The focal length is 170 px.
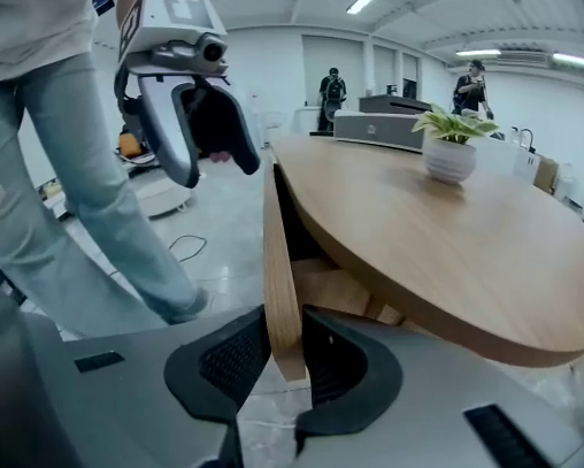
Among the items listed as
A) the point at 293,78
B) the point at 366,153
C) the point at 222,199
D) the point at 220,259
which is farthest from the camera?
the point at 293,78

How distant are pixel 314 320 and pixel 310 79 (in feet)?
15.219

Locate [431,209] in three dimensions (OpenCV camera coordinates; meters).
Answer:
(0.103, -0.016, 0.107)

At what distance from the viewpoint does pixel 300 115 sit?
3.085 meters

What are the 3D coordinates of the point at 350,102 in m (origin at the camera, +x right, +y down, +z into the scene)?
(1.437, -3.164, 3.468)

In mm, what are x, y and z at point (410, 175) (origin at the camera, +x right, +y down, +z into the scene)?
(137, -66, 171)

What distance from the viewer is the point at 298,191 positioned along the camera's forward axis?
15.0cm

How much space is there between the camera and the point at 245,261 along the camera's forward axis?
0.731 metres

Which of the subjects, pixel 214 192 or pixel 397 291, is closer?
pixel 397 291

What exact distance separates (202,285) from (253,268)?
0.701 ft

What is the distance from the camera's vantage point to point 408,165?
0.685ft

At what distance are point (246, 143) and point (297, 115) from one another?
3962 mm

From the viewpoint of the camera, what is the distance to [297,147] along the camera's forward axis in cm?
36.3

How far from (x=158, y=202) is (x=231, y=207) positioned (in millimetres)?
552

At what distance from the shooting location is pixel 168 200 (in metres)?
1.082

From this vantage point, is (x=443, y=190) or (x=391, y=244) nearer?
(x=391, y=244)

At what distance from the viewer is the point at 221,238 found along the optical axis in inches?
34.32

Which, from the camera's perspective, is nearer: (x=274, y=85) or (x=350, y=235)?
(x=350, y=235)

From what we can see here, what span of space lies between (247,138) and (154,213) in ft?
4.353

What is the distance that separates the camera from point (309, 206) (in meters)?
0.125

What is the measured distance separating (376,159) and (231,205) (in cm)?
110.0

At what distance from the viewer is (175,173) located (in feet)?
0.339

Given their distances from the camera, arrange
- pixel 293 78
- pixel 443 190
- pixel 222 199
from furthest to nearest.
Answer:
1. pixel 293 78
2. pixel 222 199
3. pixel 443 190
